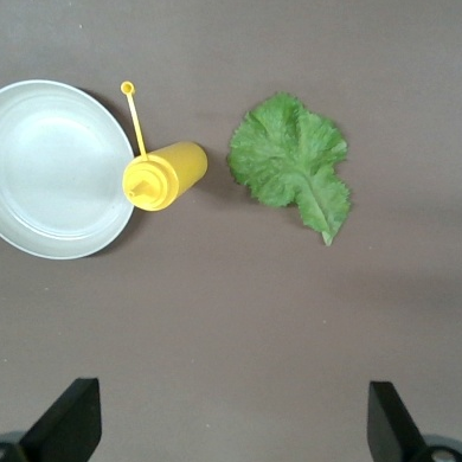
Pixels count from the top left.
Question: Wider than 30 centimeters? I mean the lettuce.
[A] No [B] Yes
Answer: [A] No

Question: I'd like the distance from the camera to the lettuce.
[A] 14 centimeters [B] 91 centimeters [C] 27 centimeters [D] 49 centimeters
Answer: [D] 49 centimeters

